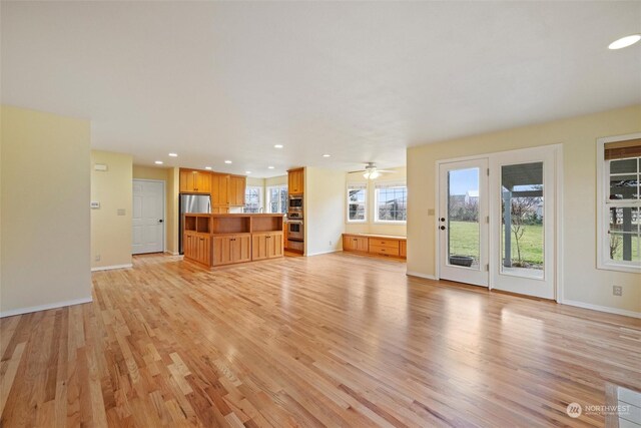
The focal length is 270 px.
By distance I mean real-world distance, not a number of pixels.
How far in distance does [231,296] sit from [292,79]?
3012 mm

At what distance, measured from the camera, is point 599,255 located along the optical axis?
340 centimetres

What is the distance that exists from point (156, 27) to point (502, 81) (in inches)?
115

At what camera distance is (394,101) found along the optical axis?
3.08 meters

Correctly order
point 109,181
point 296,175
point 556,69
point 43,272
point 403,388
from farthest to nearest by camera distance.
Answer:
point 296,175 → point 109,181 → point 43,272 → point 556,69 → point 403,388

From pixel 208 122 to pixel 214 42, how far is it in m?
2.02

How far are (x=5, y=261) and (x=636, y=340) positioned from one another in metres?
6.77

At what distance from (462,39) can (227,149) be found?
4601 millimetres

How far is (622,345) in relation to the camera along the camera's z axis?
8.29 feet

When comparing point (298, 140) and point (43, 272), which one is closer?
point (43, 272)

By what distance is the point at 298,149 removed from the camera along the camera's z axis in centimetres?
550

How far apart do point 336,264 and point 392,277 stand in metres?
1.61

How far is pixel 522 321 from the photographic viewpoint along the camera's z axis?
3.09m

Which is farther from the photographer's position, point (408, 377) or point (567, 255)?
point (567, 255)

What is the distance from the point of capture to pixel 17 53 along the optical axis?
7.09 ft

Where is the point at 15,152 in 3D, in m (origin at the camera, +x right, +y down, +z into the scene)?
(-3.64, -0.73, 3.27)

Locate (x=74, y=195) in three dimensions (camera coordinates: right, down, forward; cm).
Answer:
(-326, -24, 363)

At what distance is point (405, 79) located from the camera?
8.38 ft

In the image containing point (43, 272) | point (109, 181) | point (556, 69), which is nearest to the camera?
point (556, 69)

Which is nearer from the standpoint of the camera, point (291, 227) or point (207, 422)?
point (207, 422)

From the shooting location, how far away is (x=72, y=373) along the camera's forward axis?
2.08m

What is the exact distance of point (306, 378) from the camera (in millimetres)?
2027

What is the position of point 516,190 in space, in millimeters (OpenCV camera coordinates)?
(2937, -345, 4105)
